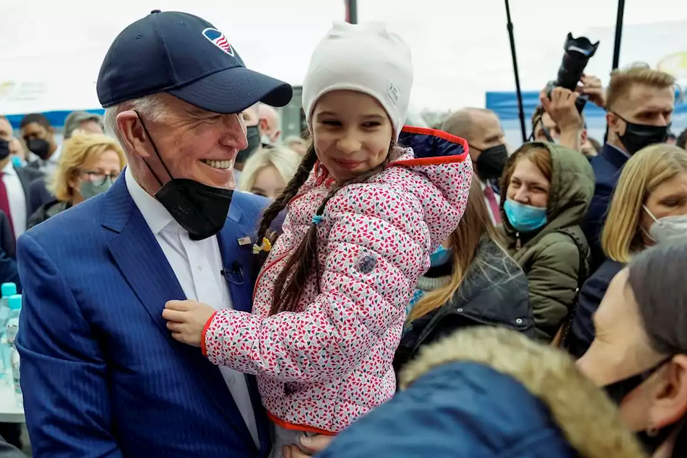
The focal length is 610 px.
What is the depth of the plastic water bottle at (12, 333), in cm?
252.9
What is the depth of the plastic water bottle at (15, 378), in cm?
235.9
